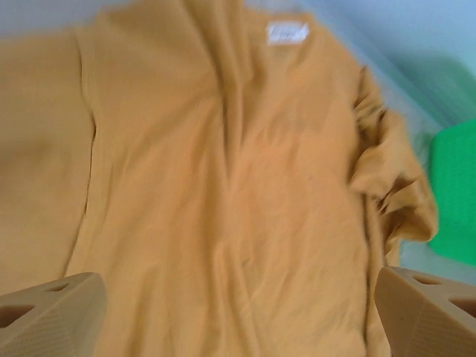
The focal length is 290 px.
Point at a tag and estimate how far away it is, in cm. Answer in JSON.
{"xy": [286, 32], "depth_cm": 28.5}
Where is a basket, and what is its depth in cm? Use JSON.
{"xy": [454, 201], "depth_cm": 40.0}
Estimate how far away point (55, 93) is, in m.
0.17
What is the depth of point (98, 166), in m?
0.18
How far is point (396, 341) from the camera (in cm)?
8.4
